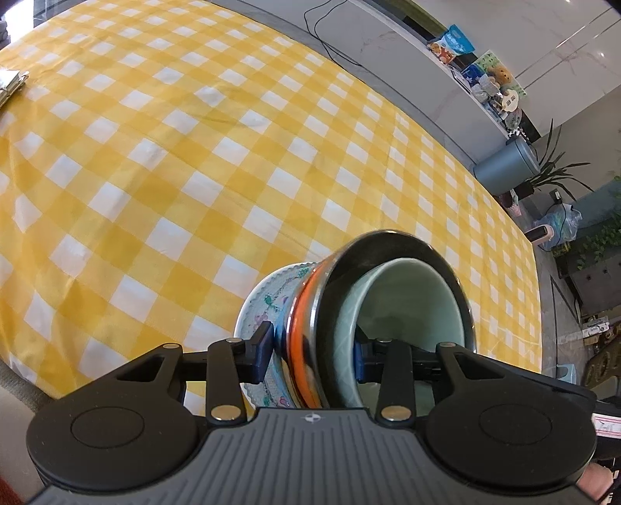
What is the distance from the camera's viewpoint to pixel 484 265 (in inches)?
17.22

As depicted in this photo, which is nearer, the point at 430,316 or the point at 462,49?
the point at 430,316

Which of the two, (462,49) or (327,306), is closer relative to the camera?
(327,306)

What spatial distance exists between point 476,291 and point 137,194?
46.0 centimetres

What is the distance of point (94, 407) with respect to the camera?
50mm

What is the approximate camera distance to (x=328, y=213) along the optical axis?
0.303 metres

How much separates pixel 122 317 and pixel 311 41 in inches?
64.53

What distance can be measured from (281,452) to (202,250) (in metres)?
0.201

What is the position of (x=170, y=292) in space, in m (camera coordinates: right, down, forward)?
(-0.106, 0.025, 0.202)

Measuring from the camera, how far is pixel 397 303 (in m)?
0.180

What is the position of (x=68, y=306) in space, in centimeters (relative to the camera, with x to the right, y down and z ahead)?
(-17.9, 3.5, 15.5)

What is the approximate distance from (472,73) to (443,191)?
1.585 metres

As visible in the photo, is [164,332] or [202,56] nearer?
[164,332]

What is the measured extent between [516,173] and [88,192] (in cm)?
187.8

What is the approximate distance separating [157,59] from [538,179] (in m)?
2.276

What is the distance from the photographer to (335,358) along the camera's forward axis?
0.114 m

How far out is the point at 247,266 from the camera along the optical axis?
24.0cm

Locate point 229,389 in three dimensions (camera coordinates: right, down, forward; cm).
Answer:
(-2.2, 3.5, 7.0)

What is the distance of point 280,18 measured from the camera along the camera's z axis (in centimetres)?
121.7

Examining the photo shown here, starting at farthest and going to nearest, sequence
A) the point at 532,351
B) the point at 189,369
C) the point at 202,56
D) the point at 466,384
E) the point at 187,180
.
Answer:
the point at 532,351 > the point at 202,56 > the point at 187,180 > the point at 189,369 > the point at 466,384

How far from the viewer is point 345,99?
15.90 inches

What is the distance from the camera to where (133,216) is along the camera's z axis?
0.668 ft

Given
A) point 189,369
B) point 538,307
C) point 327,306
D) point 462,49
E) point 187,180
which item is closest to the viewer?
point 189,369
